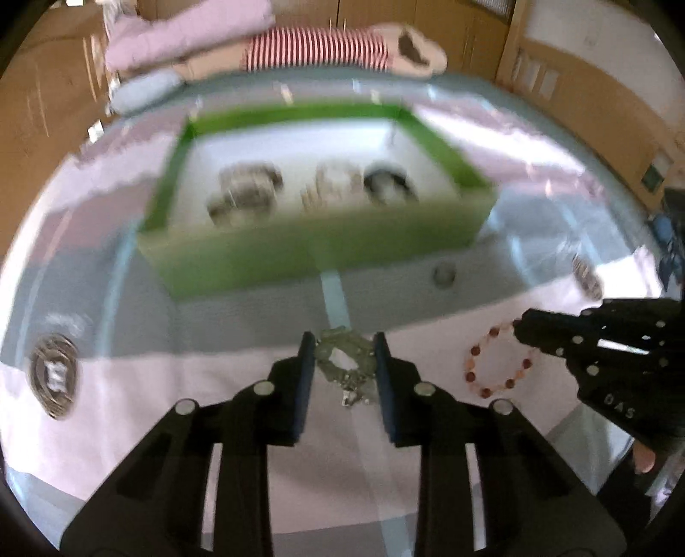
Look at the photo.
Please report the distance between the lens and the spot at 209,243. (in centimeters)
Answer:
14.5
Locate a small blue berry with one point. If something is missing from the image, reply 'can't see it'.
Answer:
can't see it
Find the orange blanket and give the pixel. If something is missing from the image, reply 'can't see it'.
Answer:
can't see it
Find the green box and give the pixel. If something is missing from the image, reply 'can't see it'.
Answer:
317,253
